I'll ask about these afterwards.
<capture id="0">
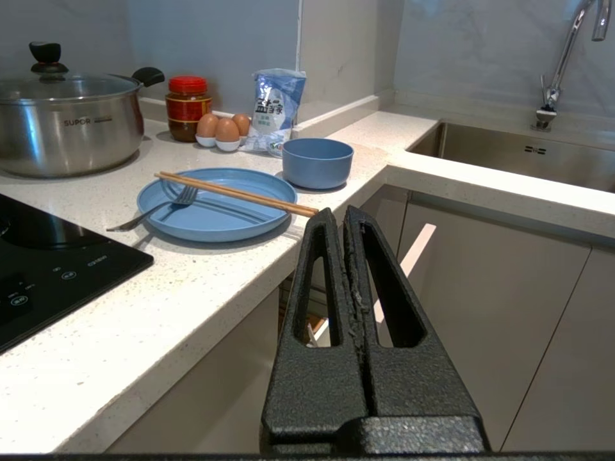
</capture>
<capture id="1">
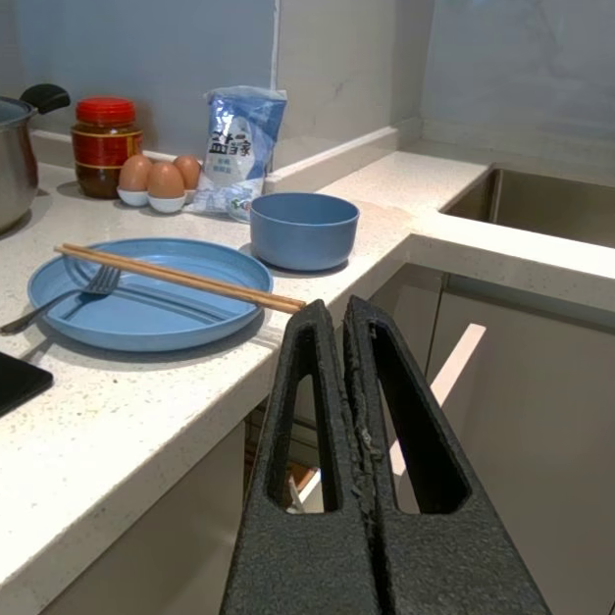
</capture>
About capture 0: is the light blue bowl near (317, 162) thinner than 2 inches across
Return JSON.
{"value": false}
